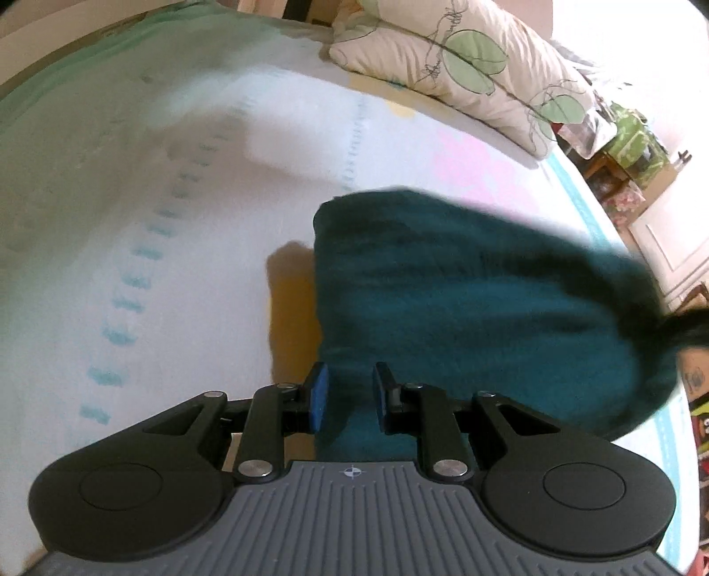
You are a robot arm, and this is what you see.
Find a leaf-print pillow and give the pixel.
Answer:
x=452, y=62
Give a pixel on the bed sheet, and its distance along the optical axis in mm.
Answer:
x=177, y=200, 244 mm
